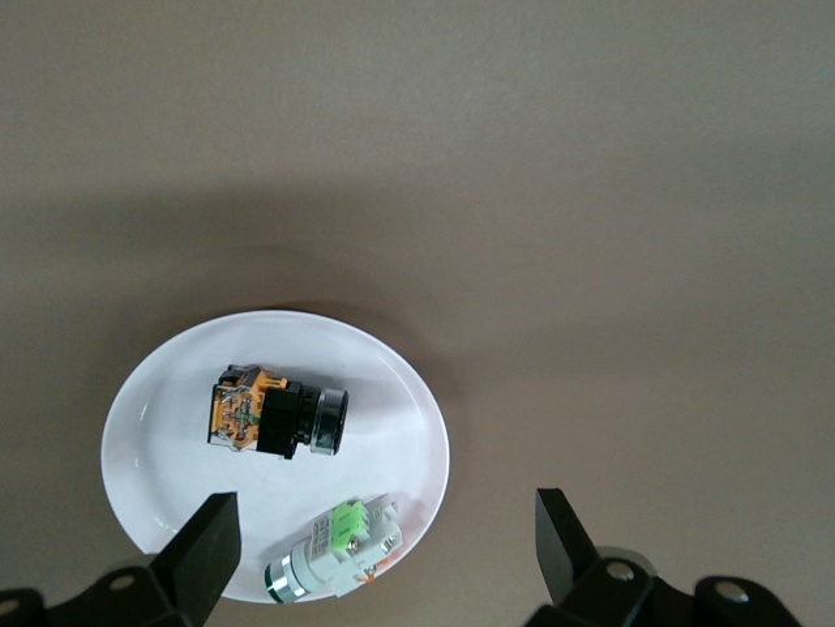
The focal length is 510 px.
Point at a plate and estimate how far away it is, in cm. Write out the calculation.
Location: (161, 469)
Endpoints: (107, 496), (438, 411)
Apparent size = √((438 − 107)² + (496 − 411)²) = 342 px
True size ≈ 18.2 cm
Distance = focal length × true size / apparent size = 510 × 18.2 / 342 = 27.1 cm
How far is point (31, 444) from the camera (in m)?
0.272
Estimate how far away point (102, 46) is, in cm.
22.0
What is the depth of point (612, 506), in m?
0.329
